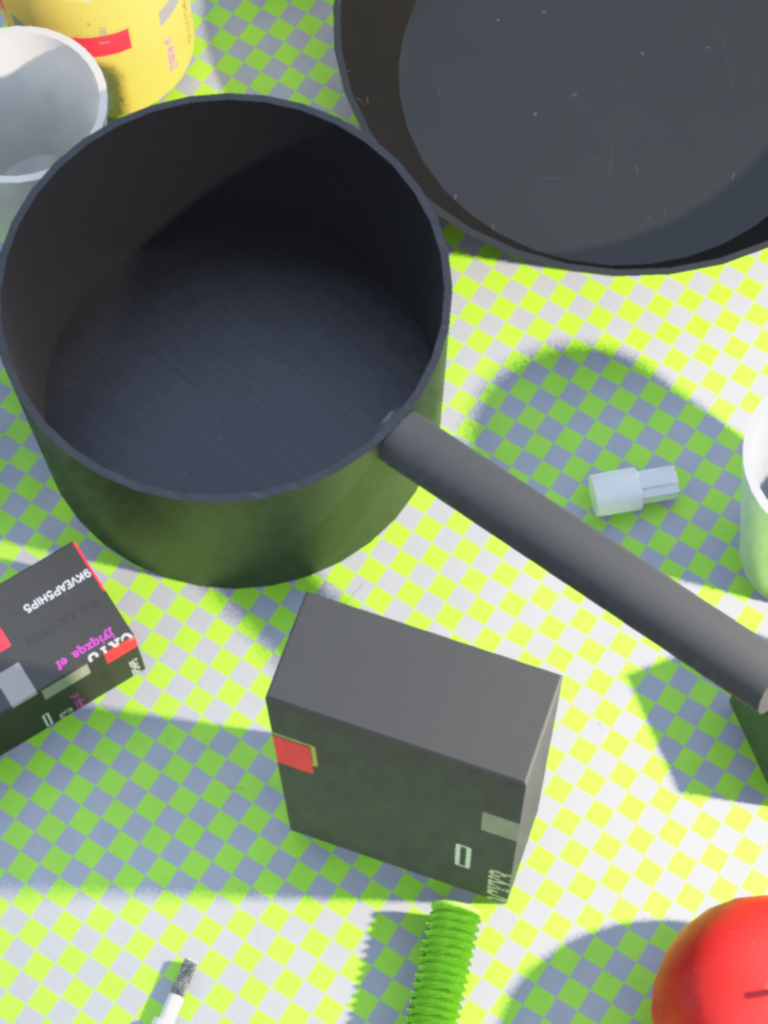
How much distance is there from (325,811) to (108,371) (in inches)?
8.69

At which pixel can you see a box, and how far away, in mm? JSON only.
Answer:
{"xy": [410, 745], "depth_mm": 722}

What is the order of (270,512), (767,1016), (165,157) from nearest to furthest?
(767,1016) < (270,512) < (165,157)

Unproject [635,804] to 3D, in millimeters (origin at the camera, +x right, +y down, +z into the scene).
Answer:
(95, 111, 884)

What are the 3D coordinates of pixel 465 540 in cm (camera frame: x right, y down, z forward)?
(3.2, 1.1, 92.5)

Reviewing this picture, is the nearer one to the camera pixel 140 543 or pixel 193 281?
pixel 140 543

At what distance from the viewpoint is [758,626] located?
0.910m

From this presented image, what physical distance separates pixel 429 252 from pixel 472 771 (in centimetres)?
24.6

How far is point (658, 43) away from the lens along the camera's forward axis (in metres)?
1.007

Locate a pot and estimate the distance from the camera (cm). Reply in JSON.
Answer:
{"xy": [274, 364], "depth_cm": 95.1}

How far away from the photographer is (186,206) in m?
0.957

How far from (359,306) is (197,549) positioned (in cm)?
14.2

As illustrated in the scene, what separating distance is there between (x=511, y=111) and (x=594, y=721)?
0.890ft

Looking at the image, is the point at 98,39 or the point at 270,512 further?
the point at 98,39

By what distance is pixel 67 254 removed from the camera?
3.045ft

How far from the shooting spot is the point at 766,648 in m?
0.778

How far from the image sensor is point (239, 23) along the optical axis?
3.340 ft

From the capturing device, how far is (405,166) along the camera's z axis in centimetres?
95.2

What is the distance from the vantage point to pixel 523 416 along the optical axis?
945mm
